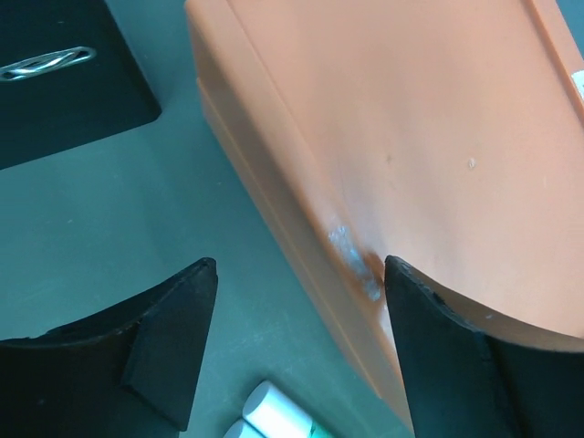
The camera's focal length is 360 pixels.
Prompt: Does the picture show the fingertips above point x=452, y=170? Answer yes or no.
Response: no

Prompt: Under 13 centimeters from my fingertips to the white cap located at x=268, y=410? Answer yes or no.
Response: no

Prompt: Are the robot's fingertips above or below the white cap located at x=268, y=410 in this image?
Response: above

